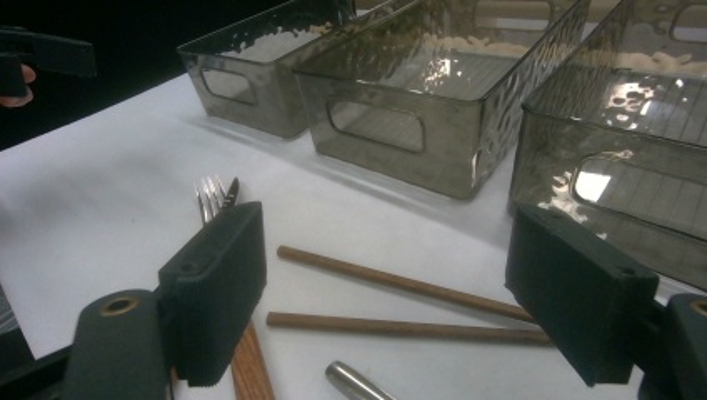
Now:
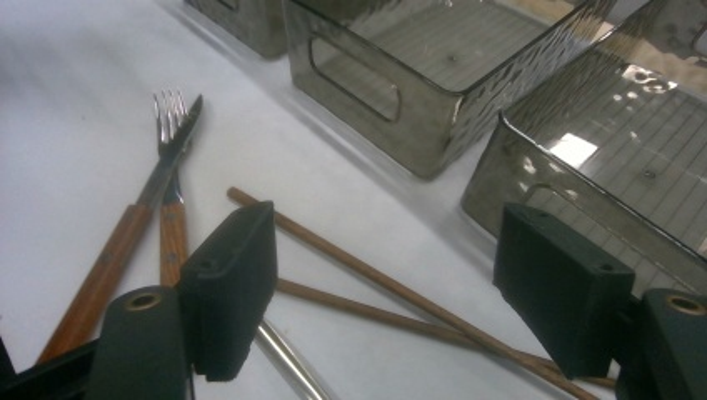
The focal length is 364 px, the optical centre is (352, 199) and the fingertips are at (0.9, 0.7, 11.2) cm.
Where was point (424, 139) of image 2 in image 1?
[454, 159]
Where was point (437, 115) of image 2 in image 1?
[462, 129]
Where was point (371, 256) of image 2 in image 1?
[435, 278]
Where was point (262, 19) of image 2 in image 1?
[280, 106]
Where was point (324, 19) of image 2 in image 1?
[338, 80]
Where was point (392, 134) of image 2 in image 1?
[422, 165]
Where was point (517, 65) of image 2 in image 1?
[520, 77]
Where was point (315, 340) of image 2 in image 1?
[402, 374]
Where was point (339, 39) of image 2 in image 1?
[354, 93]
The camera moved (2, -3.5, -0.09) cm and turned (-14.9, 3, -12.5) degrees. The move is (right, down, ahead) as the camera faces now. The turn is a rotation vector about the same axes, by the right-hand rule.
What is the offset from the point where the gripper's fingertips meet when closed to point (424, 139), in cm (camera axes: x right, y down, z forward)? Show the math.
Match in image 1: (454, 159)
Lens distortion: small
Without the rotation = (454, 159) rotated by (14.9, -3, 12.5) degrees = (456, 83)
Disparity in y = 83 − 139 = -56 px
Pixels from centre = 83 − 199 = -116 px
Depth = (focal length × move down − pixels from centre × move ahead) ÷ disparity = (364 × (-3.5) − (-116) × (-0.09)) ÷ (-56) = (-1274 − 10.44) ÷ (-56) = -1284.44 ÷ (-56) = 22.9 cm
Right of the camera = (x − centre x) × depth ÷ focal length = (424 − 352) × 22.9 ÷ 364 = 4.5 cm
Down from the camera = (y − centre y) × depth ÷ focal length = (139 − 199) × 22.9 ÷ 364 = -3.8 cm
Offset = (right, down, depth) − fingertips = (4.5, -3.8, 22.9) − (0.9, 0.7, 11.2) = (3.6, -4.5, 11.7) cm
Would the fingertips close on that exact spot? no
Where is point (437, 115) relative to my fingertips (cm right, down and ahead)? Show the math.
Match in image 1: (462, 129)
Lens distortion: small
Without the rotation = (462, 129) rotated by (14.9, -3, 12.5) degrees = (473, 52)
Disparity in y = 52 − 115 = -63 px
Pixels from centre = 52 − 199 = -147 px
Depth = (focal length × move down − pixels from centre × move ahead) ÷ disparity = (364 × (-3.5) − (-147) × (-0.09)) ÷ (-63) = (-1274 − 13.23) ÷ (-63) = -1287.23 ÷ (-63) = 20.4 cm
Right of the camera = (x − centre x) × depth ÷ focal length = (437 − 352) × 20.4 ÷ 364 = 4.8 cm
Down from the camera = (y − centre y) × depth ÷ focal length = (115 − 199) × 20.4 ÷ 364 = -4.7 cm
Offset = (right, down, depth) − fingertips = (4.8, -4.7, 20.4) − (0.9, 0.7, 11.2) = (3.9, -5.4, 9.2) cm
Would the fingertips close on that exact spot? no
